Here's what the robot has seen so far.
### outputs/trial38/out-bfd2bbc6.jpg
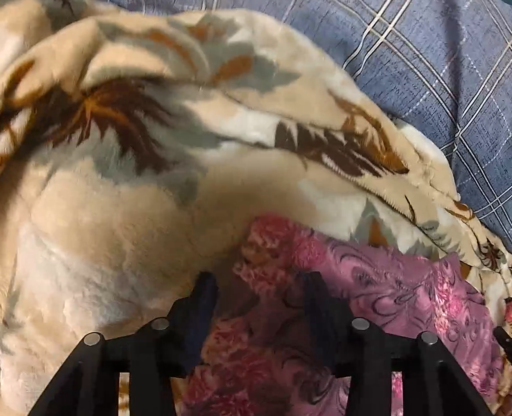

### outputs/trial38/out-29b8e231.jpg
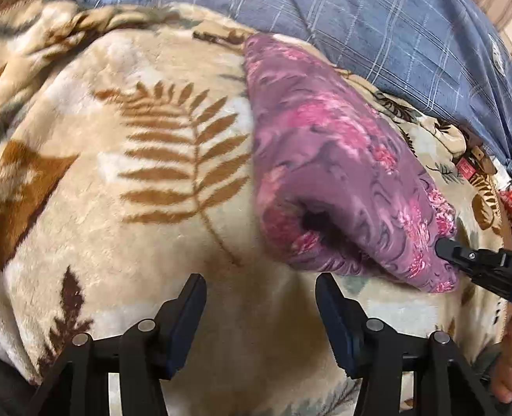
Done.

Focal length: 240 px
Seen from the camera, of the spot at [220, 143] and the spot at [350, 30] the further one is the spot at [350, 30].
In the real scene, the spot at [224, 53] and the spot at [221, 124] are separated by 151 millimeters, point to point.
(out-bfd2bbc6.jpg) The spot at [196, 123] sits 116 millimeters from the camera.
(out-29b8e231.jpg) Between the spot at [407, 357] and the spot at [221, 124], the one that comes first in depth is the spot at [407, 357].
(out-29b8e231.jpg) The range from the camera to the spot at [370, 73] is 382 millimeters.
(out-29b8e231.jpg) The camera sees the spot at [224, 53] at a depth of 257 millimeters.
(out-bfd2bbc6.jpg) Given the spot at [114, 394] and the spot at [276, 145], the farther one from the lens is the spot at [276, 145].
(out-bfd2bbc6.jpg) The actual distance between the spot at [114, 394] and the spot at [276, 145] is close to 140 millimeters.
